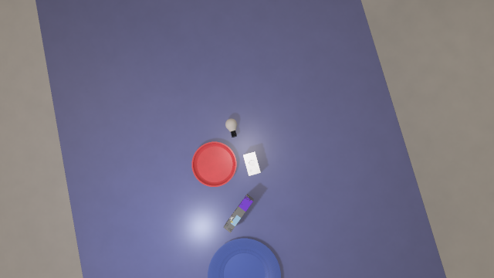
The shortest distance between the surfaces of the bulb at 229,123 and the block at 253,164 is 5.8cm.
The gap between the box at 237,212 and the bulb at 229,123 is 16.8cm.
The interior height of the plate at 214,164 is 1.4cm.
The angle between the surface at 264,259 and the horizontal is 16°.
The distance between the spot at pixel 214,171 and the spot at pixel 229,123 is 14.7cm.
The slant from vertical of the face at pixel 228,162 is 89°.
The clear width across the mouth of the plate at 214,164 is 12.3cm.
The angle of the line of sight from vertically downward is 6°.
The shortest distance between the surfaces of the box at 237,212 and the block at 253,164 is 5.1cm.
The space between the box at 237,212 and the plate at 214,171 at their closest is 6.2cm.
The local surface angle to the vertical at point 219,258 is 79°.
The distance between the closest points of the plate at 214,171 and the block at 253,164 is 2.3cm.
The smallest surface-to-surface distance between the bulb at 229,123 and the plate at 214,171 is 2.7cm.
